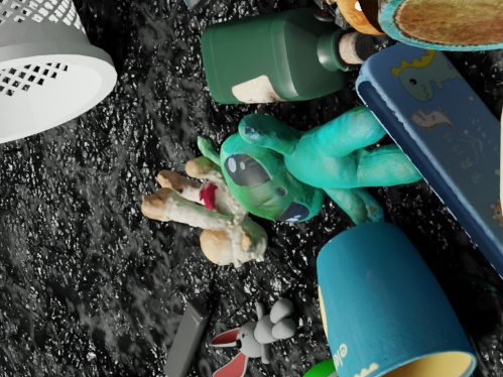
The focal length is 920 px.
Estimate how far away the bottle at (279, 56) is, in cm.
63.7
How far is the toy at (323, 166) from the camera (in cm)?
64.7
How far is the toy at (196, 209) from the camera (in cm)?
74.4
